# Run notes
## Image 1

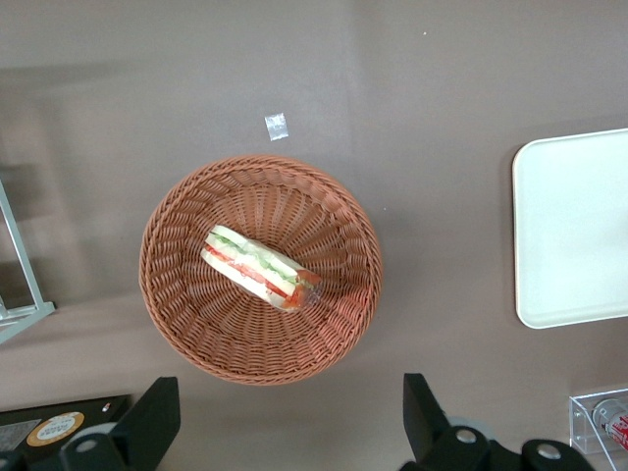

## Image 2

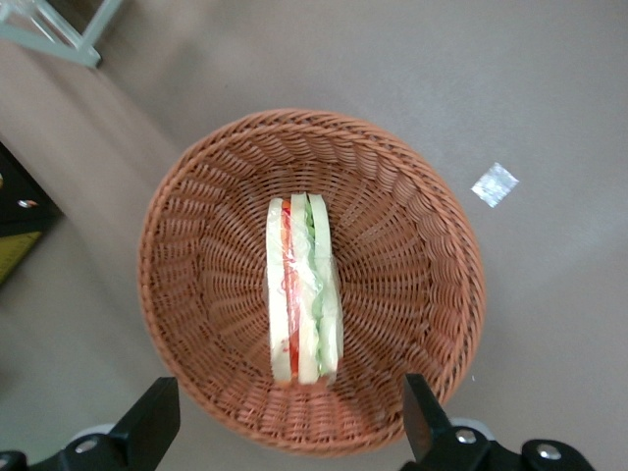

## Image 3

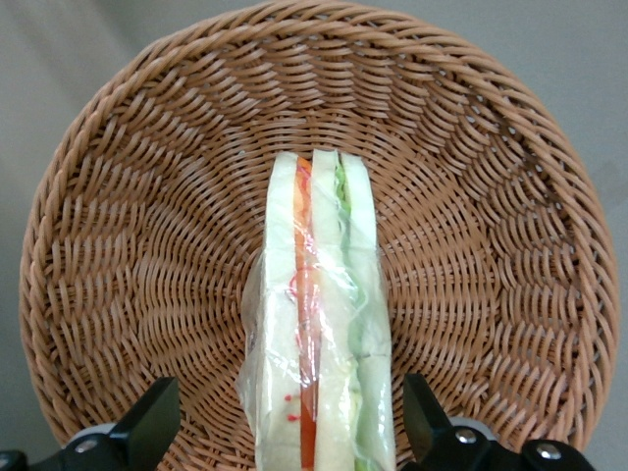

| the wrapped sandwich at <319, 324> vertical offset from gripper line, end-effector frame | 2 cm up |
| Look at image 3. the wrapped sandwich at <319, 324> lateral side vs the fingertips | right |
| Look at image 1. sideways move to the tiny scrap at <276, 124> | 4 cm to the left |
